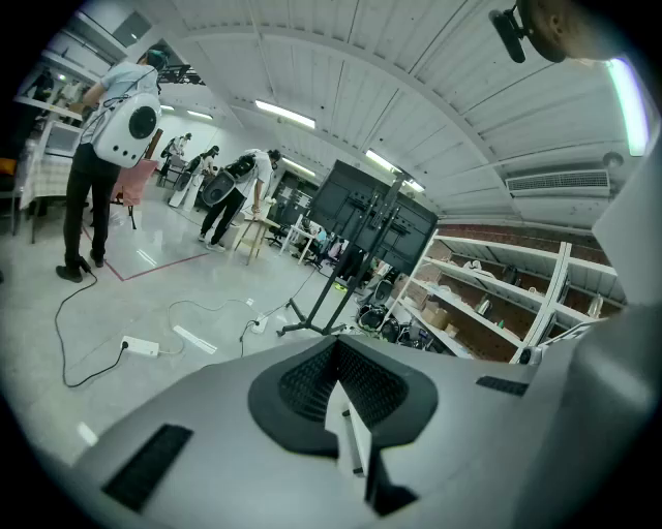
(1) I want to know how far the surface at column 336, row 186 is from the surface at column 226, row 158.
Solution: Around 4.2 m
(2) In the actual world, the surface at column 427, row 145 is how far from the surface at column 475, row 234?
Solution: Around 1.9 m
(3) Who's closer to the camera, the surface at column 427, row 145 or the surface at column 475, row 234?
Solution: The surface at column 427, row 145
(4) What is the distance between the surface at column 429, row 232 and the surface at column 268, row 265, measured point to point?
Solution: Around 2.5 m
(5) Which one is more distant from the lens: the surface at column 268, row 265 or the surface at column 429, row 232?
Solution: The surface at column 268, row 265
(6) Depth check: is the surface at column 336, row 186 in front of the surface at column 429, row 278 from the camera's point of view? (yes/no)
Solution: Yes
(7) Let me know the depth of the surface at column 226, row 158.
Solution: Around 3.4 m
